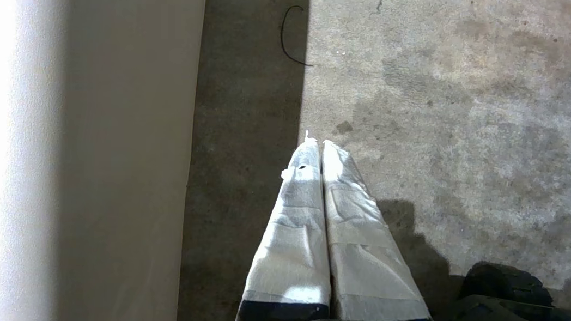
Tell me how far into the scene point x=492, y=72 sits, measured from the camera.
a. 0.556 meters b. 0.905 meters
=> a
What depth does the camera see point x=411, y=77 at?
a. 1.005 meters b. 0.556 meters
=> b
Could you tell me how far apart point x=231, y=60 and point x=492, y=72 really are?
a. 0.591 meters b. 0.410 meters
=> b
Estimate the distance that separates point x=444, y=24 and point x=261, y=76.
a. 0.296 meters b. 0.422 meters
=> a
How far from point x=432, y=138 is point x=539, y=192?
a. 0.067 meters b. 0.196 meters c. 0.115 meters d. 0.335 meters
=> b
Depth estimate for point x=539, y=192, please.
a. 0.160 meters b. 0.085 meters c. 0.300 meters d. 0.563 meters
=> d
